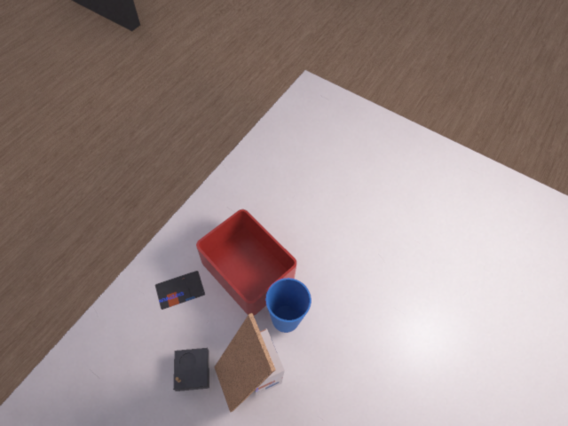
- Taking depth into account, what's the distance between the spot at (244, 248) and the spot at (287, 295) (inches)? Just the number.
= 5.8
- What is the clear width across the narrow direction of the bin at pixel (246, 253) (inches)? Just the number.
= 4.4
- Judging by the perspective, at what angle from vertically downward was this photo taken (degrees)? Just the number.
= 30
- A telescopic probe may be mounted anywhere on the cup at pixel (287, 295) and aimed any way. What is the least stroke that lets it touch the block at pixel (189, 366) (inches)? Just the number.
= 4.8
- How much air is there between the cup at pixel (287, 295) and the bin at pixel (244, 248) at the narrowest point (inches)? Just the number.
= 0.4
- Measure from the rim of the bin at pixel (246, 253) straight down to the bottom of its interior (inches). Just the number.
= 2.8
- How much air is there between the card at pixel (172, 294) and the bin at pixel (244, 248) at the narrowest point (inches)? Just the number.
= 0.6
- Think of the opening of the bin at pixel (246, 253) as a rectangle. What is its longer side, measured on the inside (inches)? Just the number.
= 5.9
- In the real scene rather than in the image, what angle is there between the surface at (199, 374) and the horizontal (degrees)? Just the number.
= 0
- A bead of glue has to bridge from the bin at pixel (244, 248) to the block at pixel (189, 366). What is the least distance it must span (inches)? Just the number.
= 3.7
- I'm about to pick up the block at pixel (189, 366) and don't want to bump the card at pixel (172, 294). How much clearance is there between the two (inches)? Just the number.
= 3.4
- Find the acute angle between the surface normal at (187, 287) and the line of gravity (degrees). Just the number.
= 0
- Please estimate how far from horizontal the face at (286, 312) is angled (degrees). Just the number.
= 0
